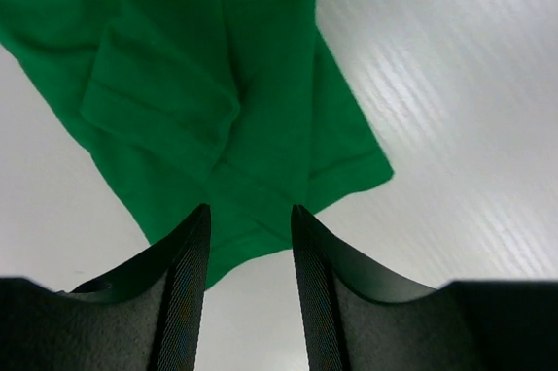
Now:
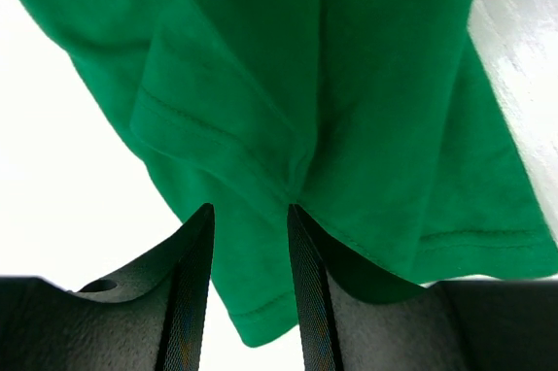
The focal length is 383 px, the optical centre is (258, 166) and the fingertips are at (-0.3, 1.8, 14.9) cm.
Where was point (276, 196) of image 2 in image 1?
[206, 156]
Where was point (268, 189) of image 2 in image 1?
[199, 152]
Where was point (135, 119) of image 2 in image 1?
[86, 105]
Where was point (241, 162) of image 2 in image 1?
[175, 134]
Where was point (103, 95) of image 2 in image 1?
[52, 90]
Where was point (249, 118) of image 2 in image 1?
[181, 98]
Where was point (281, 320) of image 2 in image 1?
[215, 268]
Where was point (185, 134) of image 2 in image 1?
[129, 114]
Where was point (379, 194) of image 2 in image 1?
[278, 142]
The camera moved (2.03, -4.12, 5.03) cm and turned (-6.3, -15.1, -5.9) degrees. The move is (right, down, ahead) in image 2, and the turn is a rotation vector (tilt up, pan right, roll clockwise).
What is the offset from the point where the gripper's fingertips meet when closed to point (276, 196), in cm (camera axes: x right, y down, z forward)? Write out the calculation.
Same point in image 1: (206, 156)
Lens distortion: small
Without the rotation = (206, 156) rotated by (6.3, 15.1, 5.9) degrees = (311, 113)
Parallax in y = 113 − 196 = -83 px
Pixels from centre = 113 − 166 = -53 px
Depth = (focal length × move down − pixels from centre × move ahead) ÷ parallax = (383 × (-4.12) − (-53) × 5.03) ÷ (-83) = (-1577.96 − (-266.59)) ÷ (-83) = -1311.37 ÷ (-83) = 15.8 cm
Right of the camera = (x − centre x) × depth ÷ focal length = (276 − 258) × 15.8 ÷ 383 = 0.7 cm
Down from the camera = (y − centre y) × depth ÷ focal length = (196 − 166) × 15.8 ÷ 383 = 1.2 cm
From the fingertips = (right, down, depth) − fingertips = (0.7, 1.2, 15.8) − (-0.3, 1.8, 14.9) = (1.0, -0.6, 0.9) cm
Would the fingertips close on that exact spot? maybe
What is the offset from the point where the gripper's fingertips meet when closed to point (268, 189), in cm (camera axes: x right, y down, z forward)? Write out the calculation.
Same point in image 1: (199, 152)
Lens distortion: small
Without the rotation = (199, 152) rotated by (6.3, 15.1, 5.9) degrees = (304, 109)
Parallax in y = 109 − 189 = -80 px
Pixels from centre = 109 − 166 = -57 px
Depth = (focal length × move down − pixels from centre × move ahead) ÷ parallax = (383 × (-4.12) − (-57) × 5.03) ÷ (-80) = (-1577.96 − (-286.71)) ÷ (-80) = -1291.25 ÷ (-80) = 16.1 cm
Right of the camera = (x − centre x) × depth ÷ focal length = (268 − 258) × 16.1 ÷ 383 = 0.4 cm
Down from the camera = (y − centre y) × depth ÷ focal length = (189 − 166) × 16.1 ÷ 383 = 1.0 cm
From the fingertips = (right, down, depth) − fingertips = (0.4, 1.0, 16.1) − (-0.3, 1.8, 14.9) = (0.7, -0.8, 1.2) cm
Would the fingertips close on that exact spot? maybe
